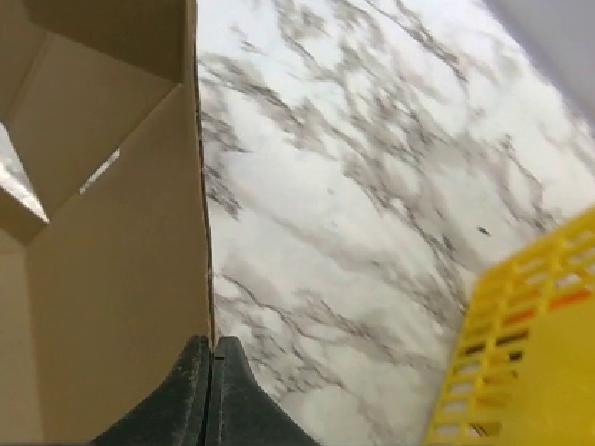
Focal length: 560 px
### How much deeper does the spot at (462, 251) sit in the image than the spot at (584, 412) (m)?
Depth-wise, the spot at (462, 251) exceeds the spot at (584, 412) by 0.215 m.

### I'd like the distance from the camera to the spot at (288, 158). [m]
The spot at (288, 158) is at a depth of 0.466 m.

### Distance from camera: which is greater, the spot at (548, 445) or the spot at (251, 169)?
Of the pair the spot at (548, 445) and the spot at (251, 169), the one farther out is the spot at (251, 169).

### Depth estimate for the spot at (426, 326), please. [m]
The distance from the camera to the spot at (426, 326) is 0.457 m.

### Roughly how far is the spot at (548, 445) from the spot at (462, 251) in the actual scene (m)?
A straight line from the spot at (548, 445) to the spot at (462, 251) would be 0.221 m long.

